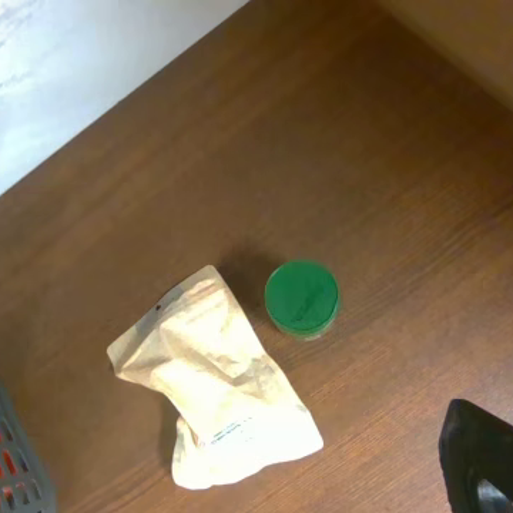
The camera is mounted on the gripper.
<question>right shift needed to reach the white pouch located at (188, 351)?</question>
<answer>No</answer>
<question>To get my fingers lined up with the green-lidded jar located at (302, 289), which way and how far do I move sideways (inches)?</question>
<answer>3.4 in to the right</answer>
<question>Would the green-lidded jar located at (302, 289) remain out ahead of the end effector after it moves 20 in forward?</question>
<answer>No</answer>
